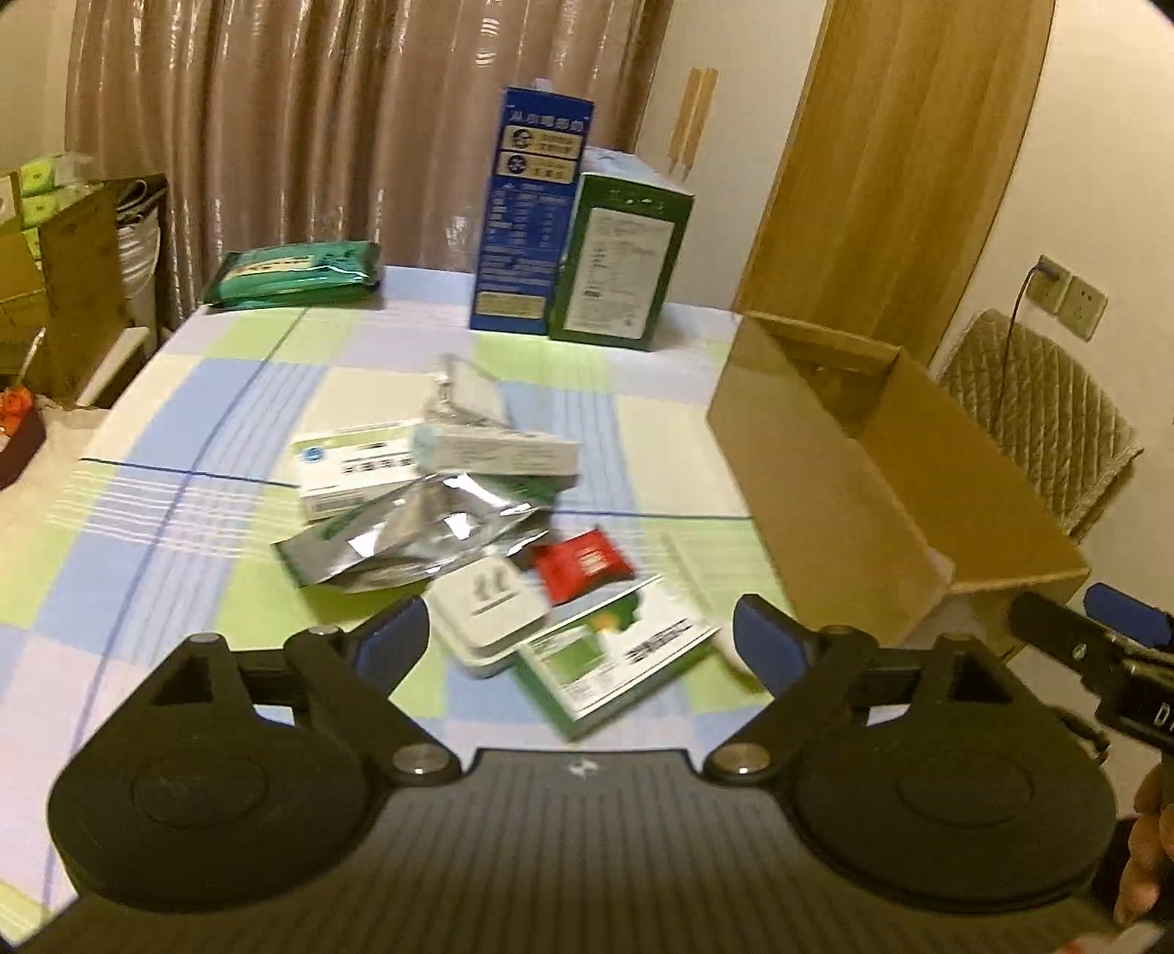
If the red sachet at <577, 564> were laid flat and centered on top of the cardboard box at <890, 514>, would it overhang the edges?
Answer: no
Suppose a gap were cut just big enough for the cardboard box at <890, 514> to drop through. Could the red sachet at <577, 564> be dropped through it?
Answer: yes
